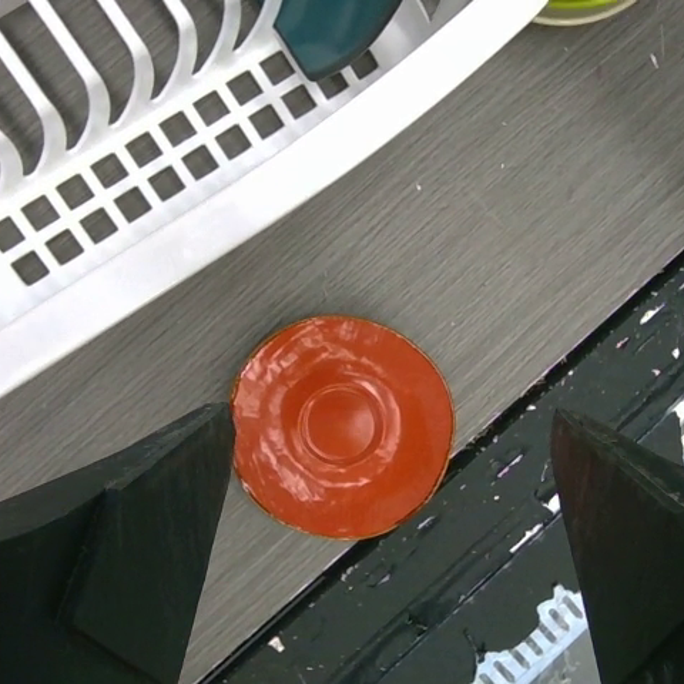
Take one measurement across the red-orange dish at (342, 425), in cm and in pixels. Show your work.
Actual size ≈ 11.8 cm
Edges: (342, 317), (342, 539)
Size in pixels = 539 - 317 = 222 px
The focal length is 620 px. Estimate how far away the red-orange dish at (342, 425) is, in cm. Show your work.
Distance from the camera = focal length × actual size / size in pixels = 620 × 11.8 / 222 = 33.0 cm
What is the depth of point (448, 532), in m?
0.353
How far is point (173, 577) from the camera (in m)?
0.111
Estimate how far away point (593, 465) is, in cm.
11.8
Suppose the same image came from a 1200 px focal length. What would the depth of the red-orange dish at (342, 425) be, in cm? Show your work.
Distance from the camera = focal length × actual size / size in pixels = 1200 × 11.8 / 222 = 63.8 cm
